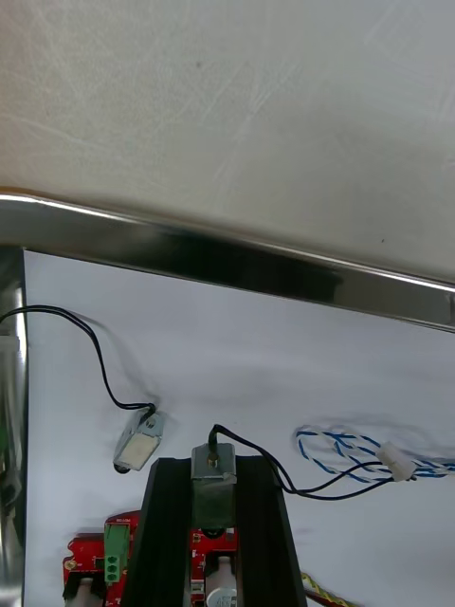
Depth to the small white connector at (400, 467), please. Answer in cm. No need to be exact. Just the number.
15
